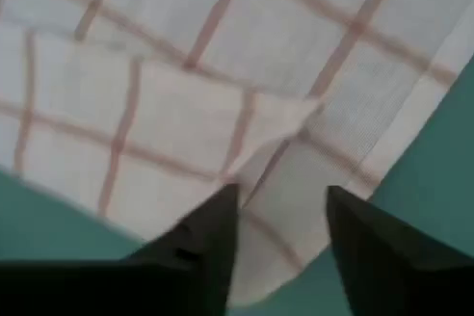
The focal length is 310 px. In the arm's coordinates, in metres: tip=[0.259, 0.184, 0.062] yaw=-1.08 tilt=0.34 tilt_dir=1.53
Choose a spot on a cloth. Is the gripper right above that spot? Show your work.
Cloth: at (274, 41)
Spot straight below the gripper: (304, 165)
Offset right in the picture ≈ -0.016 m
Offset up in the picture ≈ 0.059 m
Picture right, in the arm's axes = (cos(yaw), sin(yaw)) = (cos(-1.08), sin(-1.08)) = (0.471, -0.882)
Picture up, in the arm's axes = (-sin(yaw), cos(yaw)) = (0.882, 0.471)
Move = offset right × picture right + offset up × picture up = -0.016 × (0.471, -0.882) + 0.059 × (0.882, 0.471) = (0.045, 0.042) m
New position = tip + move = (0.259, 0.184) + (0.045, 0.042) = (0.304, 0.226) m
Distance to move = √(0.045² + 0.042²) = 0.062 m
Lined up (within 0.02 m)? 0.062 ≥ 0.02, so no
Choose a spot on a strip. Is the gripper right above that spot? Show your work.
Strip: at (218, 10)
Spot straight below the gripper: (304, 165)
Offset right in the picture ≈ -0.044 m
Offset up in the picture ≈ 0.075 m
Picture right, in the arm's axes = (cos(yaw), sin(yaw)) = (cos(-1.08), sin(-1.08)) = (0.471, -0.882)
Picture up, in the arm's axes = (-sin(yaw), cos(yaw)) = (0.882, 0.471)
Move = offset right × picture right + offset up × picture up = -0.044 × (0.471, -0.882) + 0.075 × (0.882, 0.471) = (0.045, 0.074) m
New position = tip + move = (0.259, 0.184) + (0.045, 0.074) = (0.304, 0.258) m
Distance to move = √(0.045² + 0.074²) = 0.087 m
Lined up (within 0.02 m)? 0.087 ≥ 0.02, so no
